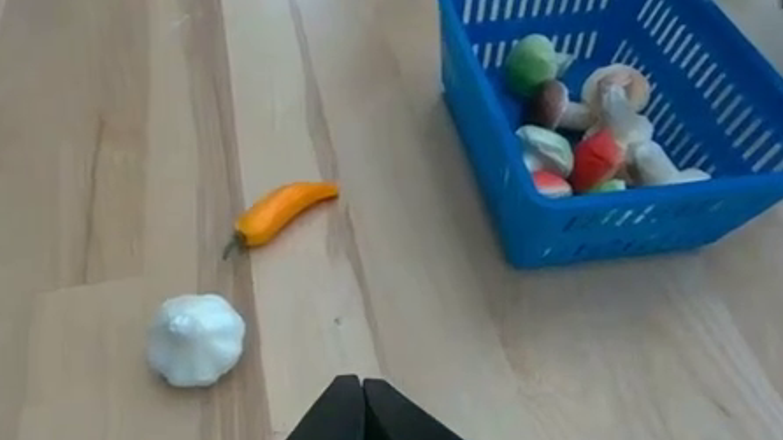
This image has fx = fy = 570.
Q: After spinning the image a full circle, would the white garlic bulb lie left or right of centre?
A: left
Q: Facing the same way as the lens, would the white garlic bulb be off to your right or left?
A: left
